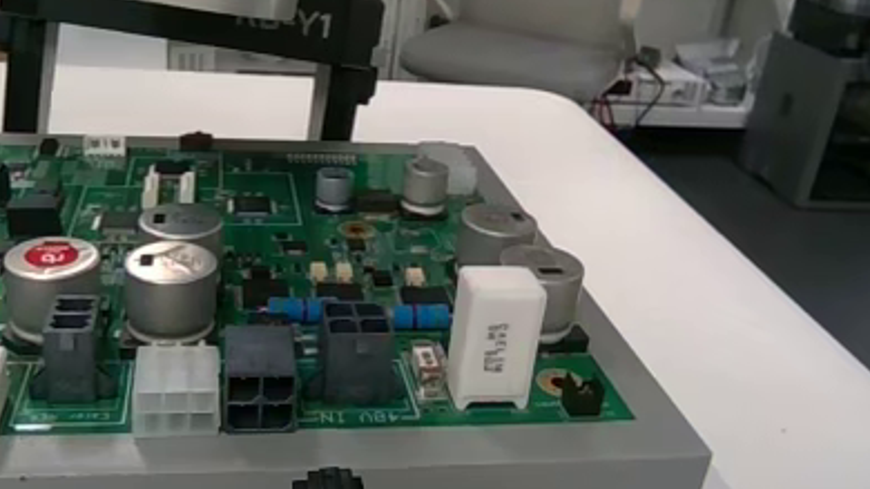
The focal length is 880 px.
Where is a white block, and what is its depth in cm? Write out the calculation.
Location: (496, 327)
Opposite edges: (489, 399), (504, 269)
Apparent size = √((504 - 489)² + (399 - 269)²) = 131 px
Real size ≈ 2.4 cm
Distance = focal length · real size / apparent size = 880 · 2.4 / 131 = 16.1 cm
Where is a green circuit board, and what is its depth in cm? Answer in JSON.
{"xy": [273, 226], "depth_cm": 22.0}
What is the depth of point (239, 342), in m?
0.15
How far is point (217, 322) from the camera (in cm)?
17.8
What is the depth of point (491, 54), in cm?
200.6
